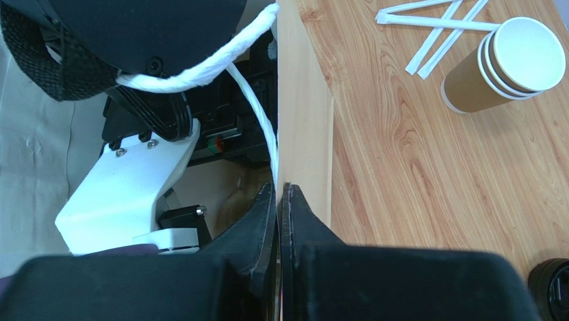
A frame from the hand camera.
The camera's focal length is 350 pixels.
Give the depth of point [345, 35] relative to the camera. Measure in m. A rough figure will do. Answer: 0.47 m
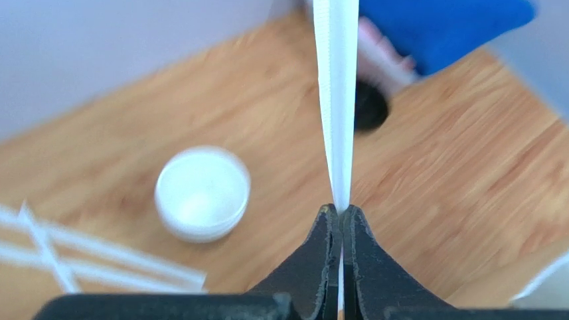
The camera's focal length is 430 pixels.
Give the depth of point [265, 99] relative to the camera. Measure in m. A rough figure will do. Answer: 0.65 m
